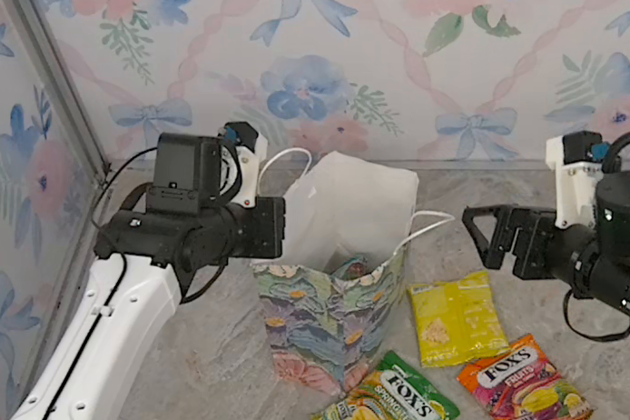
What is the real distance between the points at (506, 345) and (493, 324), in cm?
3.6
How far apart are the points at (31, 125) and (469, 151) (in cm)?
73.8
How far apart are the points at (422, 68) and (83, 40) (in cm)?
53.8
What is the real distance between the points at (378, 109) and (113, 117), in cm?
46.4
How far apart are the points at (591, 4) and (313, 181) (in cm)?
51.4
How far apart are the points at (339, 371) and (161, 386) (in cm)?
26.4
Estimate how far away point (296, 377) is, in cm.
95.6
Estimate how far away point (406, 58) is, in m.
1.102
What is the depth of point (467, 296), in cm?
102.0
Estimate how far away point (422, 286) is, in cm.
104.5
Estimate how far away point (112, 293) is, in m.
0.523
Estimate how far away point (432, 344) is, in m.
0.989
